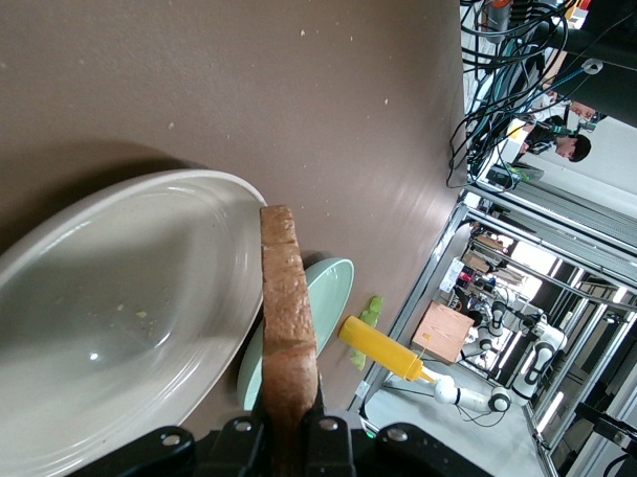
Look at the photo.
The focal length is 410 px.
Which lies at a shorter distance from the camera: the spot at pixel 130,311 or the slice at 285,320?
The slice at 285,320.

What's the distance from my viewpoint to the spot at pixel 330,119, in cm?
Around 32.3 cm.

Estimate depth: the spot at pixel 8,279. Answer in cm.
Around 14.7 cm.

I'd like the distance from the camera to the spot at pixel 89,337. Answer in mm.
Around 201 mm.

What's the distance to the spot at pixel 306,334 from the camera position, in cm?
Around 13.7 cm.

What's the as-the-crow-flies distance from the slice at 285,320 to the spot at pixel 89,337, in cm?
Around 12.1 cm.

